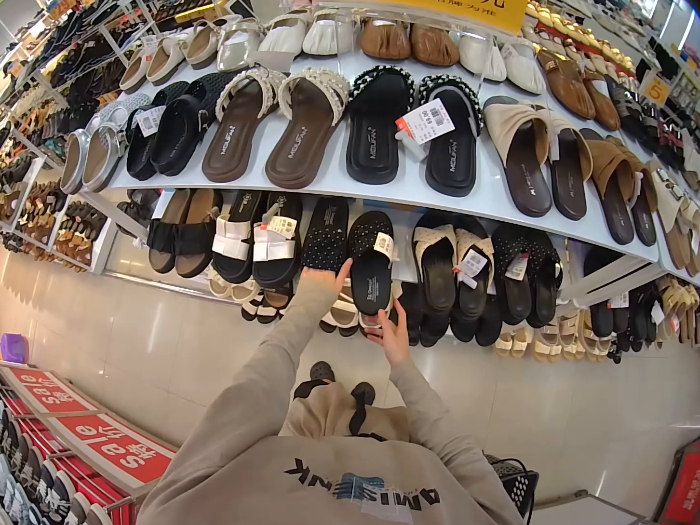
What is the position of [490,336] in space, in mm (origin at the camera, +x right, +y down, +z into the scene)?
(472, 237, 889)

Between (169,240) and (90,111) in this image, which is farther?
(90,111)

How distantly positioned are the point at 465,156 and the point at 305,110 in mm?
235

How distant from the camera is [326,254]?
0.61m

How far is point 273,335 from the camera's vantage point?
19.09 inches

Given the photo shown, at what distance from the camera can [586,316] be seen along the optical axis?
875 millimetres

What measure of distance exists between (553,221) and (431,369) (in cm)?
131.8

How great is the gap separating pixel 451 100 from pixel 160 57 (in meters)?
0.64

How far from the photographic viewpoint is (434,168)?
0.35m

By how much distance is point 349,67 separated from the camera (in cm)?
46.0

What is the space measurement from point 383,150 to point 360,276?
32.4 cm

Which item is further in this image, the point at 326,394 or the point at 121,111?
the point at 326,394

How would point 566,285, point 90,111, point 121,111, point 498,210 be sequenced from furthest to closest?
1. point 90,111
2. point 566,285
3. point 121,111
4. point 498,210

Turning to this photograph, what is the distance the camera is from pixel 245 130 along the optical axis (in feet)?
1.25

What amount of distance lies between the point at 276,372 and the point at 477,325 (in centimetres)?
68.3

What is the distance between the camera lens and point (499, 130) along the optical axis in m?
0.35

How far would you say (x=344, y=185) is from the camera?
0.36m

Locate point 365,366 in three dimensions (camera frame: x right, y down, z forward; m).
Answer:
(0.078, 0.494, 1.367)

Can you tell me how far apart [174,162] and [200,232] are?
0.988 feet

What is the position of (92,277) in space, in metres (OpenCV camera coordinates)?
(-1.819, 0.087, 1.529)

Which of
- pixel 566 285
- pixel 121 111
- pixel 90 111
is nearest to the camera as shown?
pixel 121 111

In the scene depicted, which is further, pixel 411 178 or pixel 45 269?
pixel 45 269

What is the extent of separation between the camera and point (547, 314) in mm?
575
